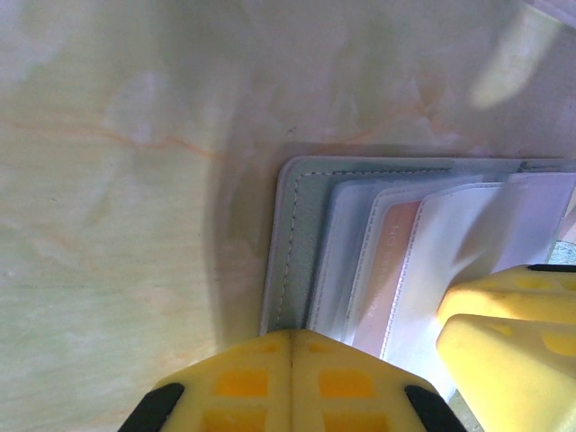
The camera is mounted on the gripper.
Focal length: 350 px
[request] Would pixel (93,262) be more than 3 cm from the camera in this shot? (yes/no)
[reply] yes
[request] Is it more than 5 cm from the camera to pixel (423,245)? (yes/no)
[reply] yes
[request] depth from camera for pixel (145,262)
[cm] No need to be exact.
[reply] ~7 cm
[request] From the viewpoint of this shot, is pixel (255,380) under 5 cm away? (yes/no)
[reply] no
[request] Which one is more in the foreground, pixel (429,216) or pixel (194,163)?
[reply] pixel (194,163)
